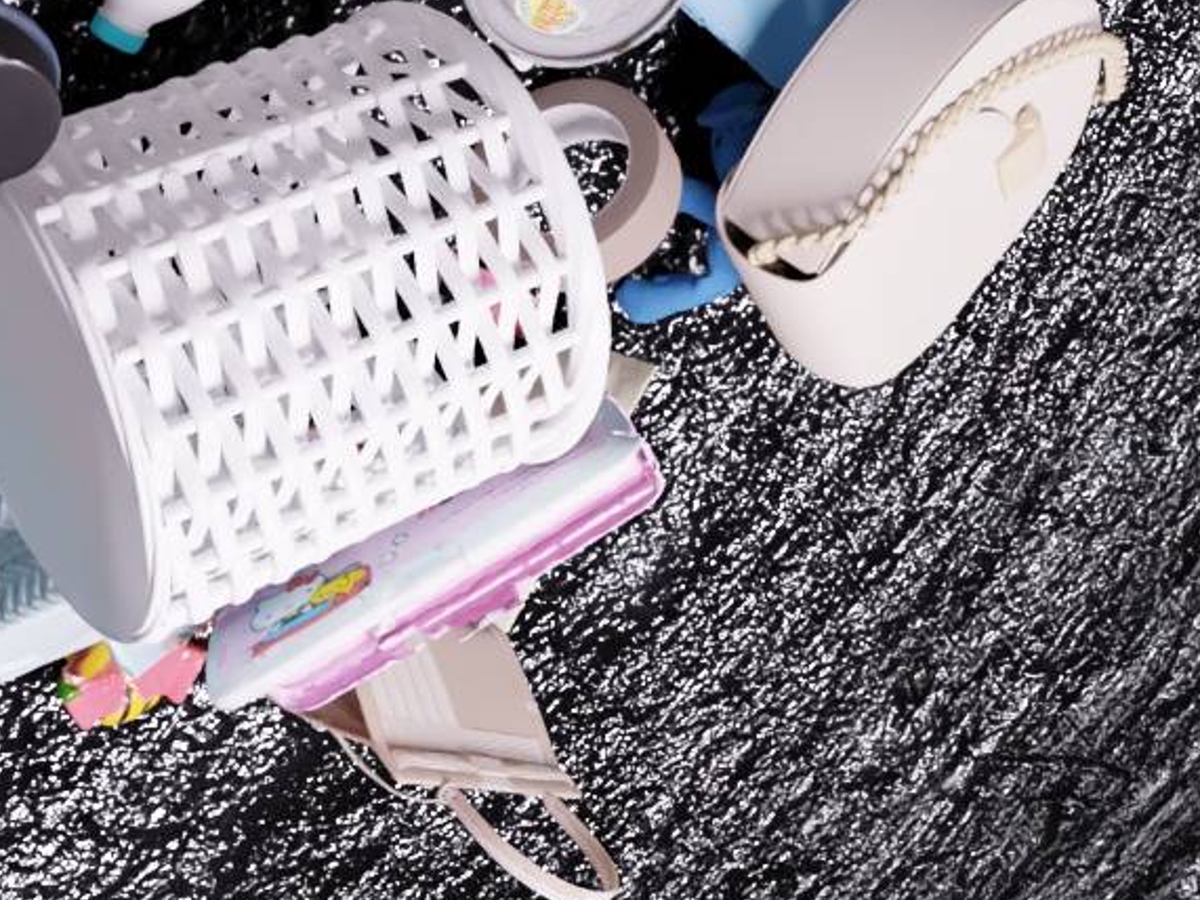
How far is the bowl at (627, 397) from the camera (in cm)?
95.4
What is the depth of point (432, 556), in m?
0.758
